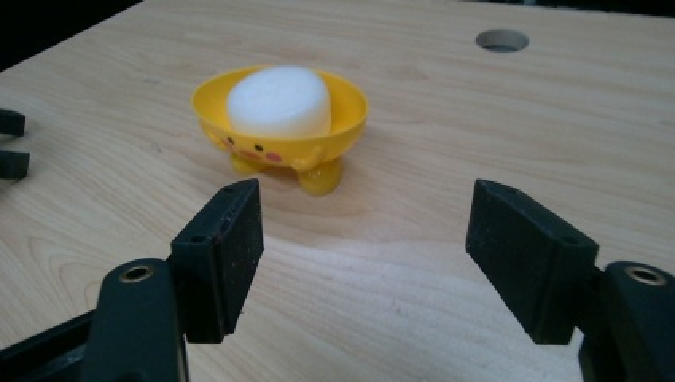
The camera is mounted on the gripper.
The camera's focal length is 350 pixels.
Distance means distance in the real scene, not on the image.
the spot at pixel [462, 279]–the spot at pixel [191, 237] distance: 15.6 centimeters
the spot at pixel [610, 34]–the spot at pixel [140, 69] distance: 49.8 centimeters
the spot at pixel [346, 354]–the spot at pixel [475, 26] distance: 35.9 centimeters
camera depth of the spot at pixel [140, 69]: 40.2 centimeters
